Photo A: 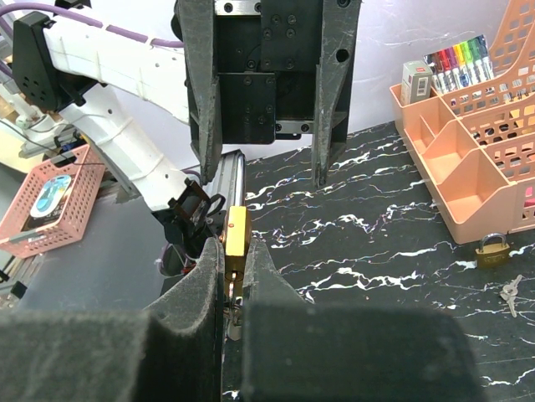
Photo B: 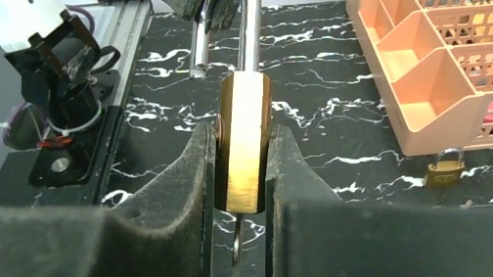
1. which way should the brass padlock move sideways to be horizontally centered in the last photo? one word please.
left
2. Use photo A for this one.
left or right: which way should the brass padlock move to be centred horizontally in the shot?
left
